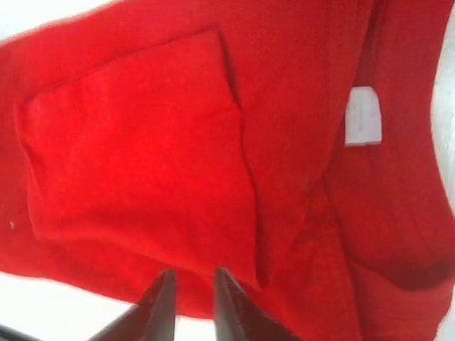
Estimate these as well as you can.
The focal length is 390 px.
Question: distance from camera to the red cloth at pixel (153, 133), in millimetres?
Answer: 231 mm

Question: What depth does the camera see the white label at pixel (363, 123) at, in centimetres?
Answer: 17.6 cm

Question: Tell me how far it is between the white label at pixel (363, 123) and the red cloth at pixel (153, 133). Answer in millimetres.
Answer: 115 mm

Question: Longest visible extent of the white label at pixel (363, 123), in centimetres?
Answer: 2.6 cm

